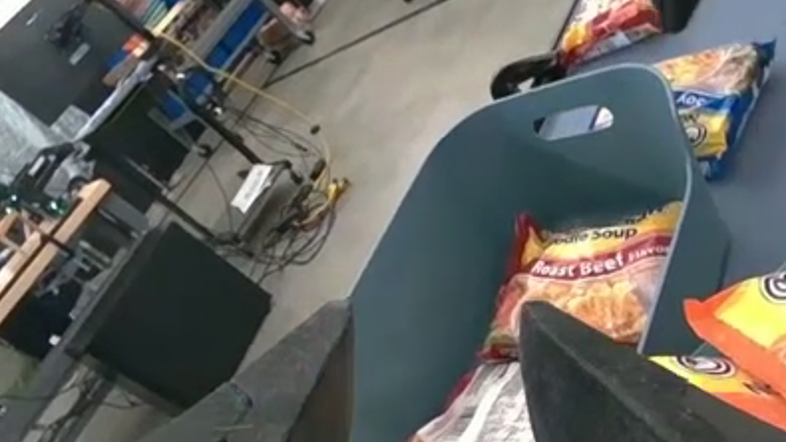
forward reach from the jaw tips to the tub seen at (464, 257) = 34 centimetres
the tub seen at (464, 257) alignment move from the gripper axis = 5 centimetres to the right / 13 centimetres down
